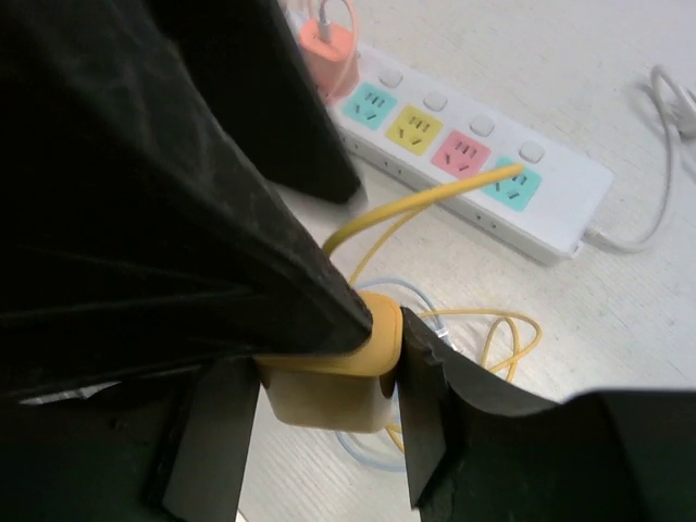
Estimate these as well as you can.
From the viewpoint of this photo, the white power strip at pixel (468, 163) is 12 inches away.
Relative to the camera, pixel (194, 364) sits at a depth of 3 inches.
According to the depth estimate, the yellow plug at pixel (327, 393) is 5 inches from the camera.
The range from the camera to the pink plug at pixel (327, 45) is 12 inches.
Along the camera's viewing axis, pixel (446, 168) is 13 inches out.
